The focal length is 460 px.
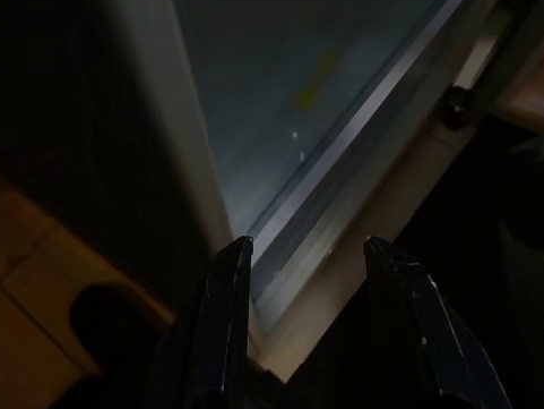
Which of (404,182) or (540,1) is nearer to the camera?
(540,1)

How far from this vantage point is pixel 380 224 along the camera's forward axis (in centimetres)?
65.3

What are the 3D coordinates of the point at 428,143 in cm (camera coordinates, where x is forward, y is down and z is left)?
(69.6, -9.4, -23.9)

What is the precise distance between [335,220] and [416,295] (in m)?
0.49

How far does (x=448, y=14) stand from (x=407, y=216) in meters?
0.31

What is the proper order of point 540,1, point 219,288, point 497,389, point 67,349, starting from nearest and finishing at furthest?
point 497,389
point 219,288
point 540,1
point 67,349

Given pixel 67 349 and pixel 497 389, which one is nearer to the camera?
pixel 497 389

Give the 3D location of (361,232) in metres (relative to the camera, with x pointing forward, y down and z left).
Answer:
(0.644, 0.040, -0.125)

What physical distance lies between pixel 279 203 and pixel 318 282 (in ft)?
0.97

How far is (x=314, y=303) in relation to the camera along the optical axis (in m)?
0.61

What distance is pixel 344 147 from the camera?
375 mm

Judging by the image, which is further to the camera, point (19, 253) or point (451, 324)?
point (19, 253)

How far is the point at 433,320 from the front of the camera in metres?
0.08

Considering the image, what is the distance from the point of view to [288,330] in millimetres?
607

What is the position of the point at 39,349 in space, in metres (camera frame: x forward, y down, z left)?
(0.594, 0.185, 0.298)

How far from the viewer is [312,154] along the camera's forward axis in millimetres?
371

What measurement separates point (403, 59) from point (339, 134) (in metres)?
0.10

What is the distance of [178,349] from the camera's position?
76 millimetres

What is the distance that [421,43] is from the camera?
41.0 centimetres

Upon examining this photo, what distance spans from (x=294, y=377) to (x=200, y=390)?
1.786ft

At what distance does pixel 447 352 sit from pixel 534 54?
1.755 ft

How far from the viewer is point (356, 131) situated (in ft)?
1.25

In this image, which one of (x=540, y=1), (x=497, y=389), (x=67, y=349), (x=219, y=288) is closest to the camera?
(x=497, y=389)
